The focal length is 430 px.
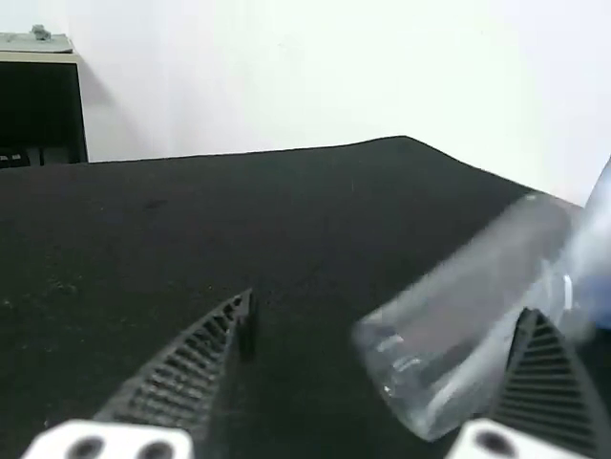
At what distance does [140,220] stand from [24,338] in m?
0.104

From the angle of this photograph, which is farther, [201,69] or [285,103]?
[201,69]

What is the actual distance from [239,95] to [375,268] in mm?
710

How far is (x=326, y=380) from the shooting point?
164mm

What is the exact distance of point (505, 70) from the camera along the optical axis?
40.5cm

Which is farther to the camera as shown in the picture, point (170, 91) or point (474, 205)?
point (170, 91)

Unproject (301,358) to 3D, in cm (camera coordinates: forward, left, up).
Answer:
(17.3, -0.1, -5.3)

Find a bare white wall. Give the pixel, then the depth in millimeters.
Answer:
(334, 66), 606 millimeters

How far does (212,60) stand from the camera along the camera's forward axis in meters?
0.940

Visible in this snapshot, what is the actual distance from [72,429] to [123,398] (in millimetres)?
13

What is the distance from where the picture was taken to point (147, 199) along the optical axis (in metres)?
0.288

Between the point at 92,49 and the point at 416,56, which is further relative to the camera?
the point at 92,49

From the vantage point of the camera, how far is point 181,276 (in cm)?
21.5

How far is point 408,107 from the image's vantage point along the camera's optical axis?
19.95 inches

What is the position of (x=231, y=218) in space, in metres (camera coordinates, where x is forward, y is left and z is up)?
(0.273, 0.043, 0.004)

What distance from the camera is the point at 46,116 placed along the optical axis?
1367 millimetres

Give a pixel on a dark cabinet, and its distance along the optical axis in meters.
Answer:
[42, 106], 1.350 meters

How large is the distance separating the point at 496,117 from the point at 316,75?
303 millimetres

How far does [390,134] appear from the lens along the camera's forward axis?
1.753 ft
